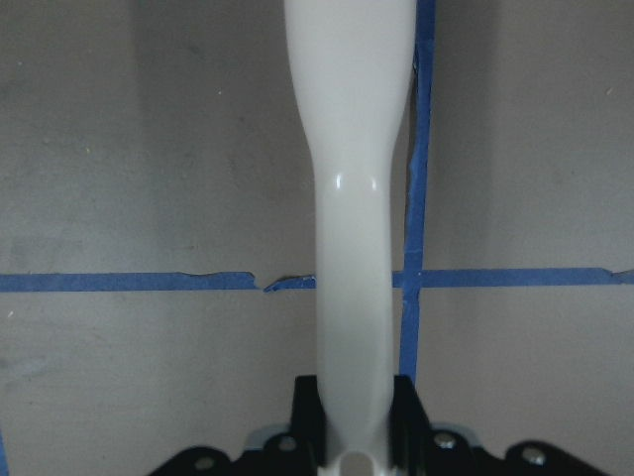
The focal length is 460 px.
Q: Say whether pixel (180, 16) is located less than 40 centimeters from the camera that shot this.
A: yes
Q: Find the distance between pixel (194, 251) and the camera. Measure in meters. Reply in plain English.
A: The range from the camera to pixel (194, 251) is 0.237 meters.
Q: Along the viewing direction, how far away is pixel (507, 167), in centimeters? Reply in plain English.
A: Pixel (507, 167) appears at a camera distance of 23.0 centimeters.
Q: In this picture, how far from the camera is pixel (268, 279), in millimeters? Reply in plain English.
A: In this image, the depth of pixel (268, 279) is roughly 242 millimeters.
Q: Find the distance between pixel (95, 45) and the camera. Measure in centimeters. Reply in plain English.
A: Pixel (95, 45) has a depth from the camera of 21.1 centimeters.
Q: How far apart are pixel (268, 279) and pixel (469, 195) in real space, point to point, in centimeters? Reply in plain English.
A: The distance of pixel (268, 279) from pixel (469, 195) is about 11.1 centimeters.
